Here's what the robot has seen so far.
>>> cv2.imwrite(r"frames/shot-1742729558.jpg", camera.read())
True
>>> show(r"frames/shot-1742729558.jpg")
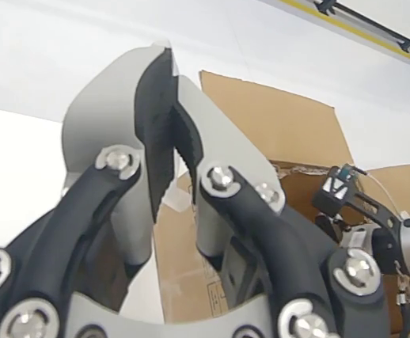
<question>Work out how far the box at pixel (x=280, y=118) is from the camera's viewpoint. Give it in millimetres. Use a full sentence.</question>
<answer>The range from the camera to the box at pixel (x=280, y=118) is 577 mm.</answer>
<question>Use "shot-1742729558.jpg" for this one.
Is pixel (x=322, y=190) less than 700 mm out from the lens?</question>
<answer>yep</answer>
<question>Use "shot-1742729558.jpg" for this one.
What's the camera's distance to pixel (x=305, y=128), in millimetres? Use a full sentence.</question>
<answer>In camera coordinates, pixel (x=305, y=128) has a depth of 609 mm.</answer>
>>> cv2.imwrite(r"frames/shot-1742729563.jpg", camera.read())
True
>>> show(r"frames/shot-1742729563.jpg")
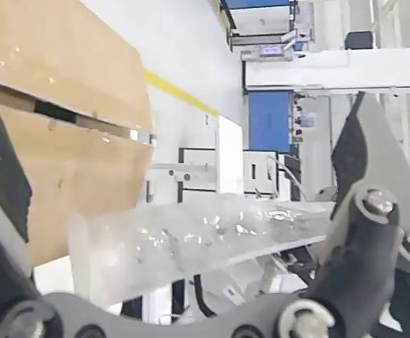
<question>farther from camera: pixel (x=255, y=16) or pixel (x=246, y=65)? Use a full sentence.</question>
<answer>Of pixel (x=255, y=16) and pixel (x=246, y=65), the camera is farther from pixel (x=246, y=65).</answer>
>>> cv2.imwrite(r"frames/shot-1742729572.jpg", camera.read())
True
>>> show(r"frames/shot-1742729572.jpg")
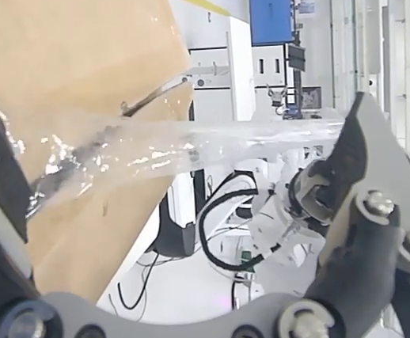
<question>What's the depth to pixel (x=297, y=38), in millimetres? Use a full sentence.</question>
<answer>The depth of pixel (x=297, y=38) is 6974 mm.</answer>
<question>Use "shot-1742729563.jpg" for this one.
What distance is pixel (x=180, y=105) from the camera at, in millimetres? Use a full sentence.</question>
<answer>Seen from the camera, pixel (x=180, y=105) lies at a depth of 3344 mm.</answer>
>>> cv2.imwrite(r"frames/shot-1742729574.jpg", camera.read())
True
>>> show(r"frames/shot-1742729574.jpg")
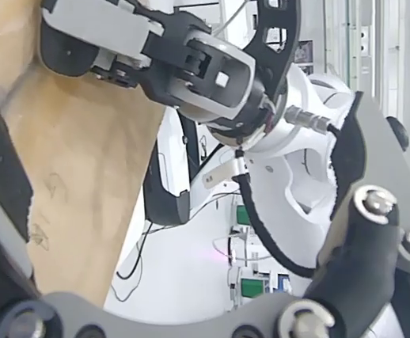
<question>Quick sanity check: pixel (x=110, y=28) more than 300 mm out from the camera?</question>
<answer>nope</answer>
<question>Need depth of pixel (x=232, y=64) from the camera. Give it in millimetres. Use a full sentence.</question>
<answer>From the lens, pixel (x=232, y=64) is about 205 mm away.</answer>
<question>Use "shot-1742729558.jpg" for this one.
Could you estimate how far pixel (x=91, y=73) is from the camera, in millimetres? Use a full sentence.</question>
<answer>From where the picture was taken, pixel (x=91, y=73) is about 1397 mm away.</answer>
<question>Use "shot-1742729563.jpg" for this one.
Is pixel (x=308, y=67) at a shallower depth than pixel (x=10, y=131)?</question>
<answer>nope</answer>
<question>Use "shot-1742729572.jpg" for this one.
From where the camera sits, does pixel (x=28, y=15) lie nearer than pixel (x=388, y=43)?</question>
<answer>yep</answer>
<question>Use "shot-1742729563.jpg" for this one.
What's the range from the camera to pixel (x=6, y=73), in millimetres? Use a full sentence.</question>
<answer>From the lens, pixel (x=6, y=73) is about 217 mm away.</answer>
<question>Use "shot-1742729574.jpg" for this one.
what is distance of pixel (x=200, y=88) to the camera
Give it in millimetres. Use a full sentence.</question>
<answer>Pixel (x=200, y=88) lies at roughly 195 mm from the camera.</answer>
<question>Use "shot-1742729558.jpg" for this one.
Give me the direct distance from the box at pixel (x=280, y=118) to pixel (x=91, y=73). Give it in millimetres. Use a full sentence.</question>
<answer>The distance from the box at pixel (x=280, y=118) to pixel (x=91, y=73) is 1028 mm.</answer>
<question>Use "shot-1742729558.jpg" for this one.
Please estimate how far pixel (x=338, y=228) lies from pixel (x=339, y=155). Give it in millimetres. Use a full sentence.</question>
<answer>Pixel (x=338, y=228) and pixel (x=339, y=155) are 124 mm apart.</answer>
